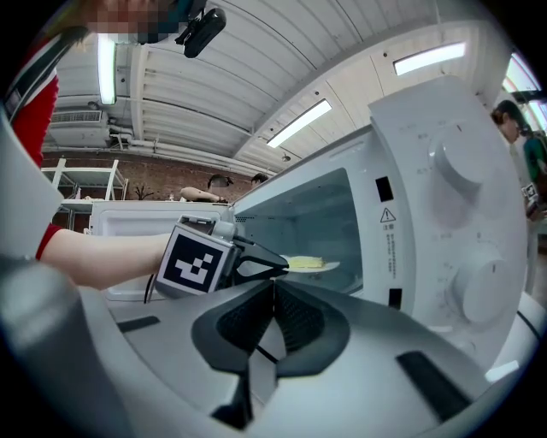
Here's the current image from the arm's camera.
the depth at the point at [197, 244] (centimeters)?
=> About 9.1 centimeters.
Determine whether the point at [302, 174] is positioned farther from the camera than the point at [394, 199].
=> Yes.
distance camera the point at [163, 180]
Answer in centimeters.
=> About 153.9 centimeters.
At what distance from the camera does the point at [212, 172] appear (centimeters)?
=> About 211.5 centimeters.
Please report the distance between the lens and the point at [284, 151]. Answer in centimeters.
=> About 241.6 centimeters.
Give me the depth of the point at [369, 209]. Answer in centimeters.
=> About 8.5 centimeters.
